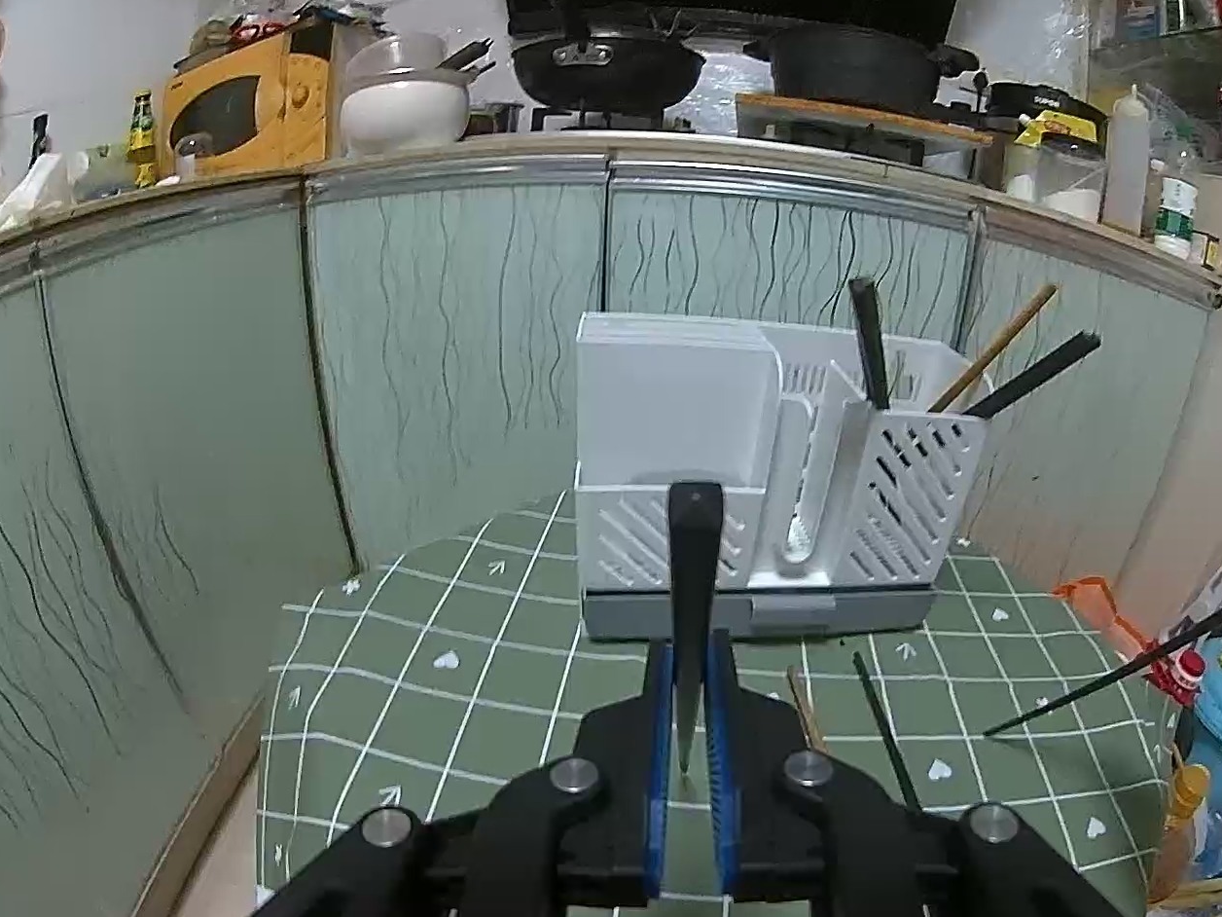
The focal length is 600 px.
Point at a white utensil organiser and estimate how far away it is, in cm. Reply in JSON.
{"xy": [846, 497], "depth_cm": 33.8}
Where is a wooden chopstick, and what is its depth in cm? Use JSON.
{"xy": [971, 375], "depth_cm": 32.6}
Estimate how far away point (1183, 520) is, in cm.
68.9
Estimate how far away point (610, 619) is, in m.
0.35
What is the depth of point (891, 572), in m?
0.37
